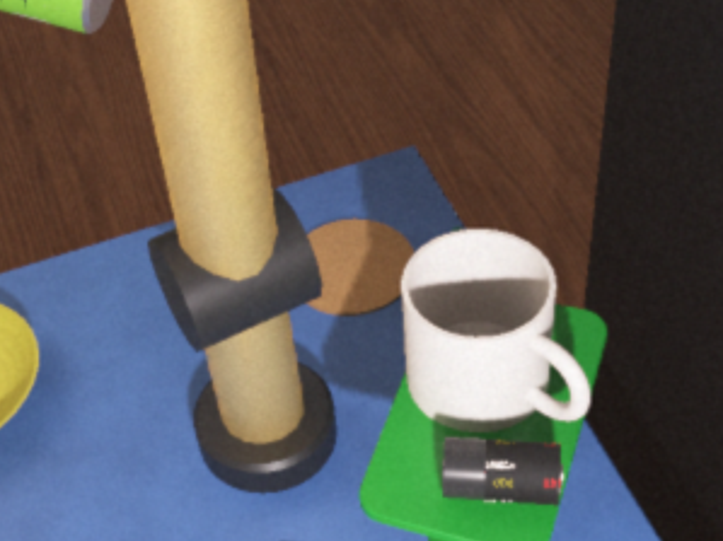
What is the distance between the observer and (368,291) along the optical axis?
1006mm

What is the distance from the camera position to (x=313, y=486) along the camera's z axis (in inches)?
35.05

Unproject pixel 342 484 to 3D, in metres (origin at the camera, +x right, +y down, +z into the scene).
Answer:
(-0.014, 0.151, 0.890)

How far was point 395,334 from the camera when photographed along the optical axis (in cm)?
97.9

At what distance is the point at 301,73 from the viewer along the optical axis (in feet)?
8.85

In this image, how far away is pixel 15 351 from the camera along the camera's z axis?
972mm

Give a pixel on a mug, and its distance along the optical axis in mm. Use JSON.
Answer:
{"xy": [484, 303], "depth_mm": 765}

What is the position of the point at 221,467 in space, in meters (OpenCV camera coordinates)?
(-0.098, 0.138, 0.875)

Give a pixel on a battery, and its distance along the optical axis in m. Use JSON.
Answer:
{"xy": [501, 472], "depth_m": 0.675}

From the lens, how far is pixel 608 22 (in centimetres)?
273.6

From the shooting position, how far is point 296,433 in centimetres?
87.9

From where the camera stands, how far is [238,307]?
753mm
